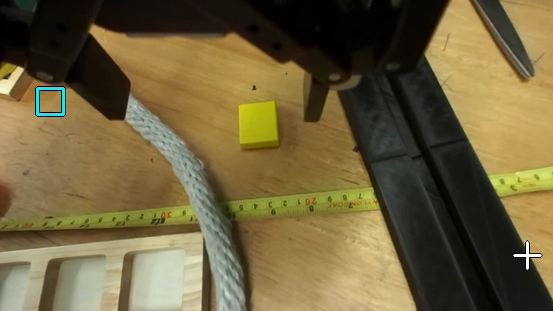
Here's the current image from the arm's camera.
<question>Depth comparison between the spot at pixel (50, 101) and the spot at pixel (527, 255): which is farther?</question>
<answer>The spot at pixel (50, 101).</answer>
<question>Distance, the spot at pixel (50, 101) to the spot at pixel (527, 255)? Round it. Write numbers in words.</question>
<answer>Thirty-five centimetres.</answer>
